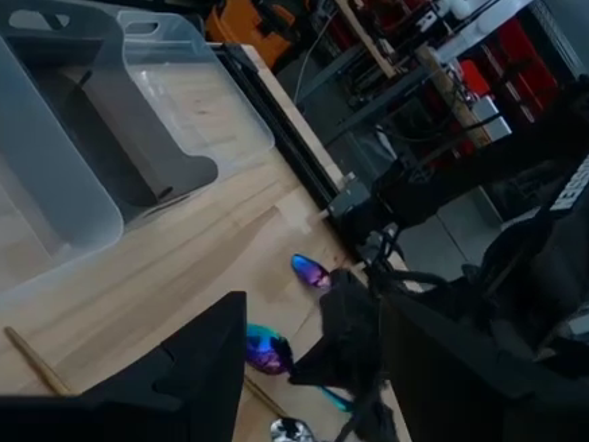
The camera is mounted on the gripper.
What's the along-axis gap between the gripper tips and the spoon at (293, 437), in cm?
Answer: 24.7
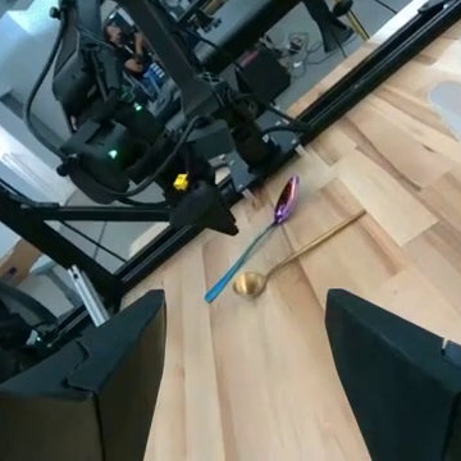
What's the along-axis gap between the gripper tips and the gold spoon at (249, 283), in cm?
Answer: 34.5
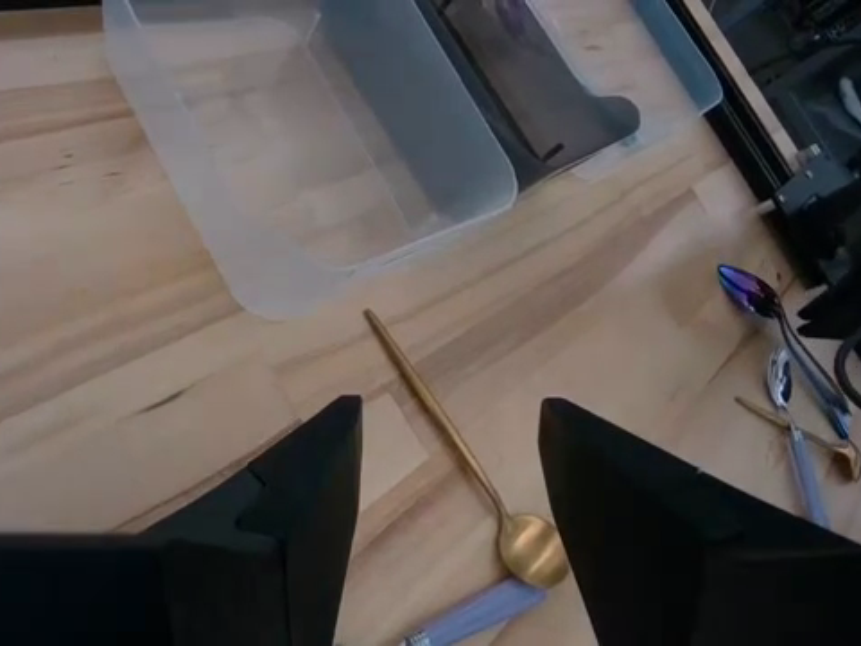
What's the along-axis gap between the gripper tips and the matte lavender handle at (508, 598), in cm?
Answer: 13.5
